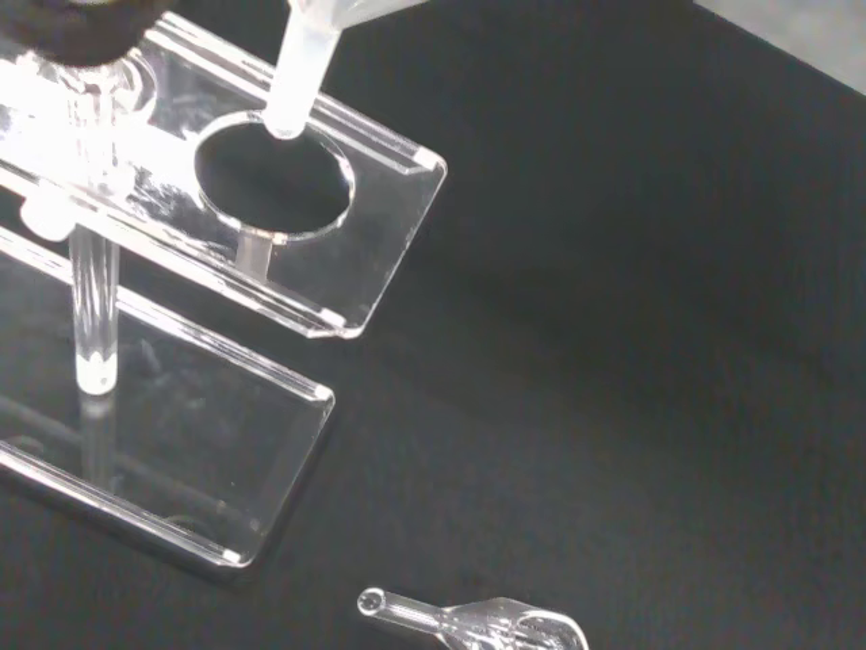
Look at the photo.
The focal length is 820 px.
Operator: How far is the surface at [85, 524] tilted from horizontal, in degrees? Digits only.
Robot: 0
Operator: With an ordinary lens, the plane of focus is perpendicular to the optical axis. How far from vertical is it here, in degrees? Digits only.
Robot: 54
